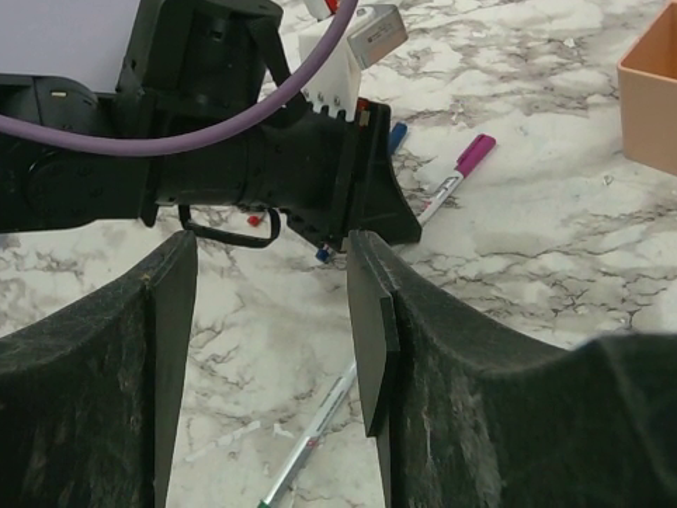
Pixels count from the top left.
1. What is the forward (approach-axis) distance from the jaw tips to the purple cap seen at <483, 142>?
Options: 12.7 cm | 21.6 cm | 36.9 cm
21.6 cm
2. To get my fingers lined up with the purple cap seen at <483, 142>, which way and how far do I move sideways?
Options: 15.9 cm left | 15.9 cm right
15.9 cm right
